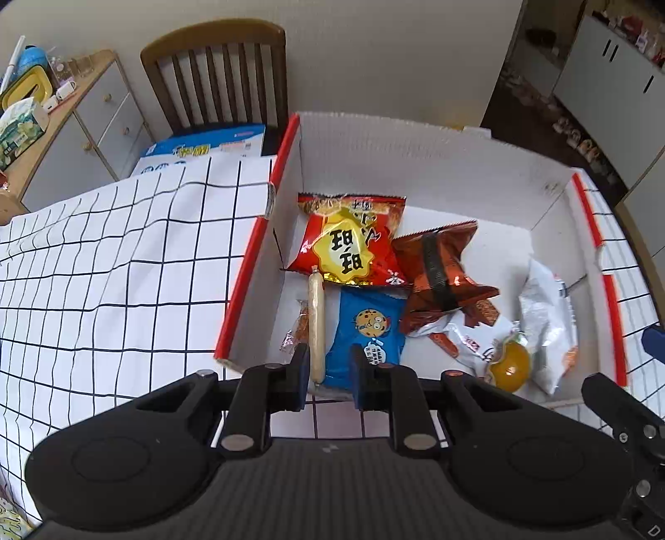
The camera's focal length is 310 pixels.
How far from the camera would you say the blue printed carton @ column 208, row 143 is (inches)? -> It's roughly 32.1 inches from the lens.
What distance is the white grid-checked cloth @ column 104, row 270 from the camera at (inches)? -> 11.5 inches.
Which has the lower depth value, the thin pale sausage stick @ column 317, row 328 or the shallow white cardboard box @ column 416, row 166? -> The thin pale sausage stick is nearer.
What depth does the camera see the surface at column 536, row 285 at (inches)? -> It's roughly 9.1 inches from the lens.
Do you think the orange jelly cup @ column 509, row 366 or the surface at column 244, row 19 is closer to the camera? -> I'd say the orange jelly cup @ column 509, row 366.
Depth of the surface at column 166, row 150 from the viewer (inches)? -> Its depth is about 31.8 inches.
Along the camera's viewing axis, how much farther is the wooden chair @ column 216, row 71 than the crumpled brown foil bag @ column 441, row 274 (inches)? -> Something like 20.7 inches.
